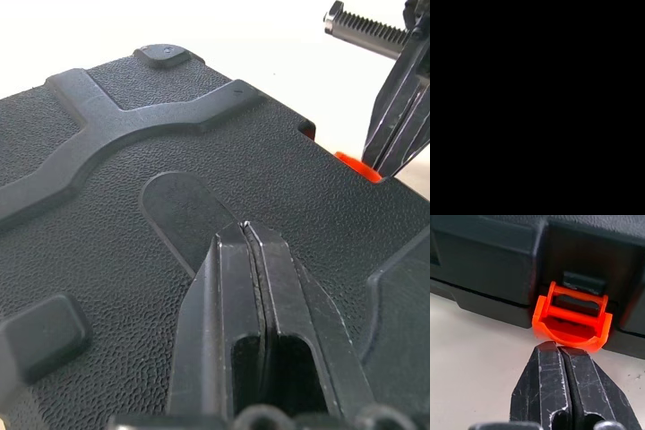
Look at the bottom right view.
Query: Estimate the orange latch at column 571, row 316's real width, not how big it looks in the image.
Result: ~2.7 cm.
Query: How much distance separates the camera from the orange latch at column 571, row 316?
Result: ~9.9 cm.
